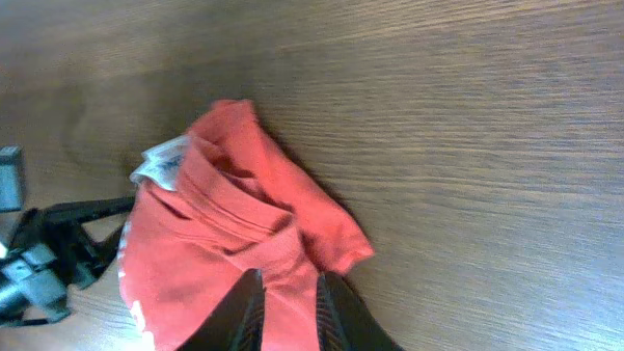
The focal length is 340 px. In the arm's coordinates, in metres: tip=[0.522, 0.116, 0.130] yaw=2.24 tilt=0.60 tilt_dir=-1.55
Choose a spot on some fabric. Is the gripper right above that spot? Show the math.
Fabric: at (248, 216)
Spot straight below the gripper: (391, 204)
Offset right in the picture: about -0.082 m
Offset up in the picture: about -0.010 m
Picture right, in the arm's axes = (cos(yaw), sin(yaw)) = (cos(2.24), sin(2.24)) = (-0.620, 0.784)
Picture up, in the arm's axes = (-sin(yaw), cos(yaw)) = (-0.784, -0.620)
Move = offset right * picture right + offset up * picture up = -0.082 * (-0.620, 0.784) + (-0.010) * (-0.784, -0.620) = (0.059, -0.058) m
New position = tip + move = (0.522, 0.116) + (0.059, -0.058) = (0.581, 0.058) m
Distance to move = sqrt(0.059^2 + (-0.058)^2) = 0.083 m
Lined up (within 0.02 m)? 0.083 >= 0.02, so no
